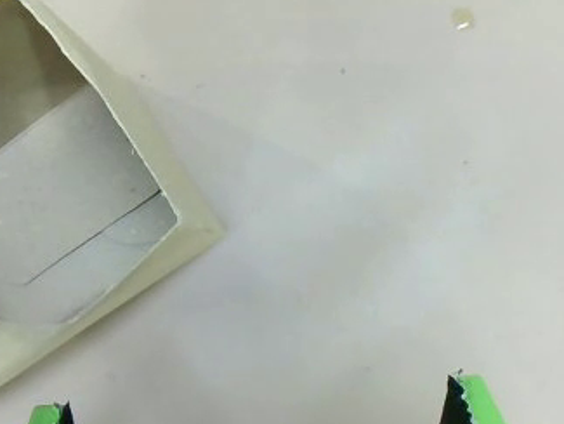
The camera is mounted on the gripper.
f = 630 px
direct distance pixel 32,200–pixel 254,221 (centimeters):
9
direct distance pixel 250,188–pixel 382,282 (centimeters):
6
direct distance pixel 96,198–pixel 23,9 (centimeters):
9
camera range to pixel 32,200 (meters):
0.24
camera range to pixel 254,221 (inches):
9
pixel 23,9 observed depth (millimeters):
172
